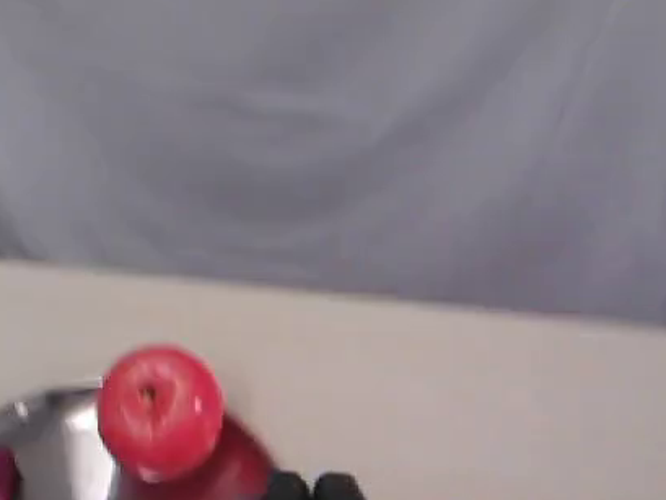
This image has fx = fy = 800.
Is the red apple @ (160,403) small enough across to fit a 20 centimeters opening? Return a boolean.
Answer: True
Depth of the red apple @ (160,403) from the viewer, in cm?
Answer: 50.4
